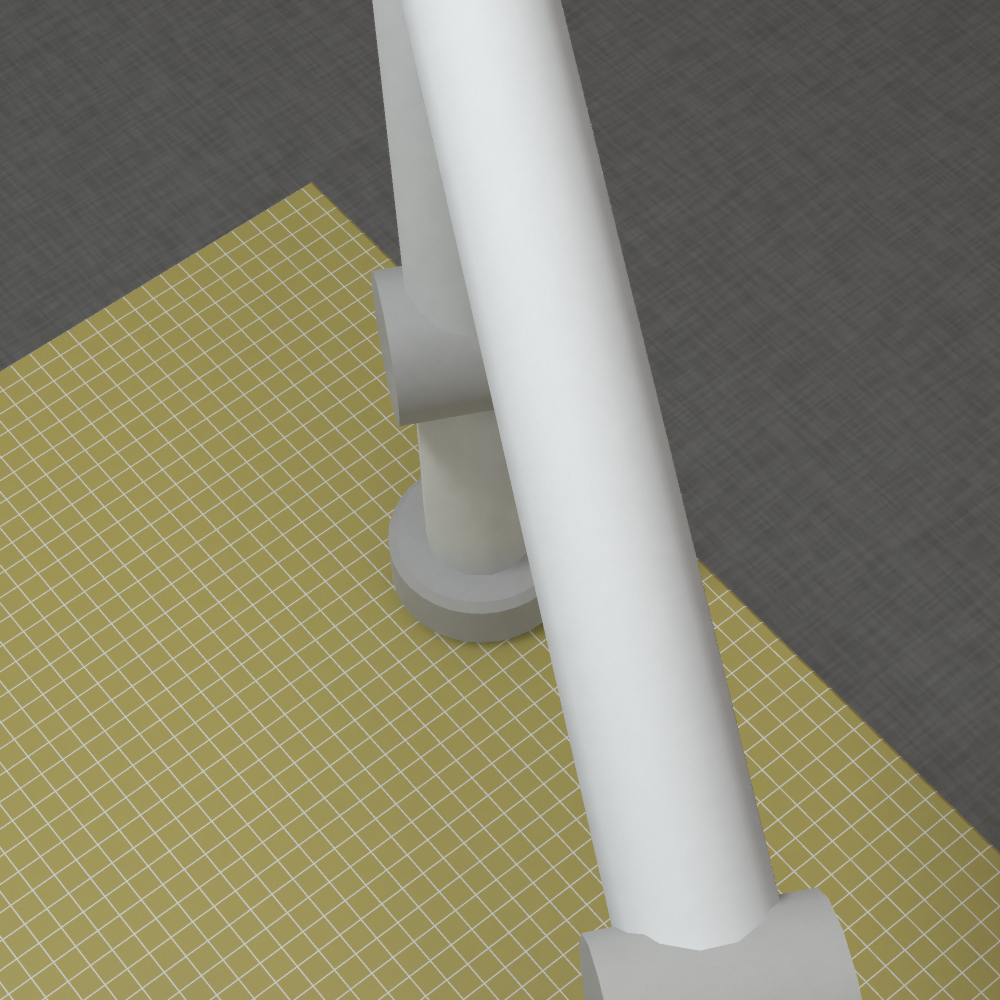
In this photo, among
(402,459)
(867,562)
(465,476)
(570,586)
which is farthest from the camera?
(867,562)

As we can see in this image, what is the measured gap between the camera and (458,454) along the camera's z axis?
1.074m

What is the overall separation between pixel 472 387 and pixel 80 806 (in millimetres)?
289

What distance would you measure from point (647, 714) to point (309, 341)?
588mm

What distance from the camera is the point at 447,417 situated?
40.80 inches

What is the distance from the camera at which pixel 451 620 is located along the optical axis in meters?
1.159

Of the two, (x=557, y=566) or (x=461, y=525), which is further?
(x=461, y=525)

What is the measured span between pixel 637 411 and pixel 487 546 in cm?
38.2

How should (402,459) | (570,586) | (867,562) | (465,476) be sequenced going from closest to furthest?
(570,586), (465,476), (402,459), (867,562)

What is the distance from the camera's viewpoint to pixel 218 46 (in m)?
2.483

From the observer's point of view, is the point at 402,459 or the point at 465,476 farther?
the point at 402,459

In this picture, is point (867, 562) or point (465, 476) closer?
point (465, 476)

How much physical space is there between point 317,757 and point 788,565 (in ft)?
3.391

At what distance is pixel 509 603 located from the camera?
115.0 cm

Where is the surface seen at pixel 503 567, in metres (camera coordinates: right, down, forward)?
(0.002, 0.032, 1.156)

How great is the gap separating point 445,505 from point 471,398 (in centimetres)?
10.3

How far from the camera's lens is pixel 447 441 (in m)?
1.070

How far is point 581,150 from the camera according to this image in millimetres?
782

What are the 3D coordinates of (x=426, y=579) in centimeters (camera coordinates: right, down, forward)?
(-3.5, 3.8, 115.7)

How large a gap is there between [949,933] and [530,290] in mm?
457

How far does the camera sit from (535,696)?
1160mm

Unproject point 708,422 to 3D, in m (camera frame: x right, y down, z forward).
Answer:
(0.190, -0.071, 2.206)

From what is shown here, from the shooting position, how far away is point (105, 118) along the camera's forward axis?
2.431 meters
